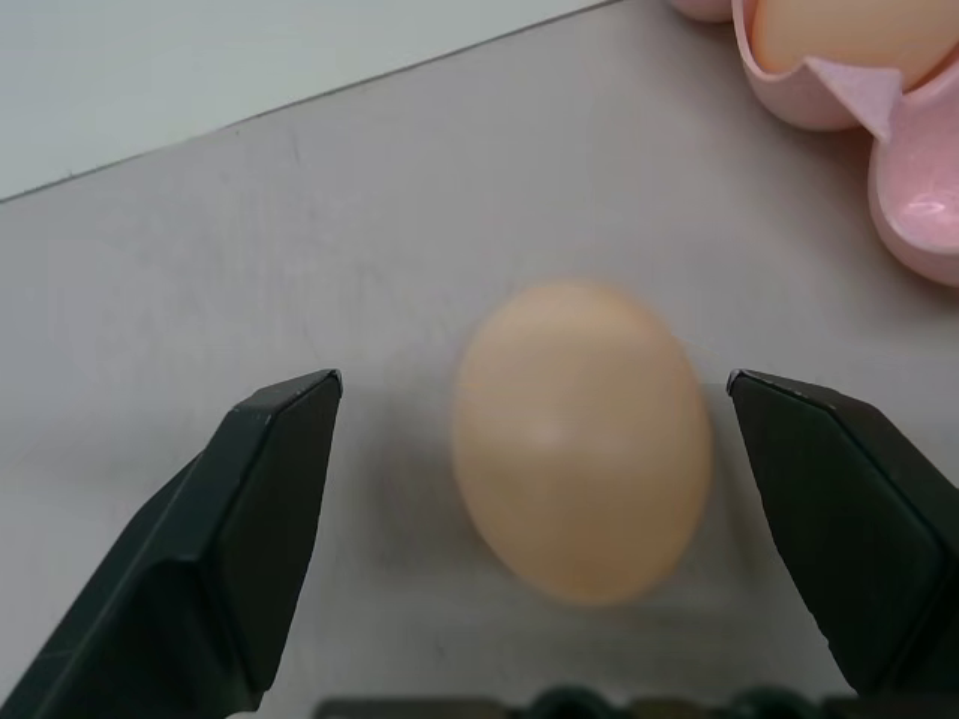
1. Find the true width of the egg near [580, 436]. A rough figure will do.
4 cm
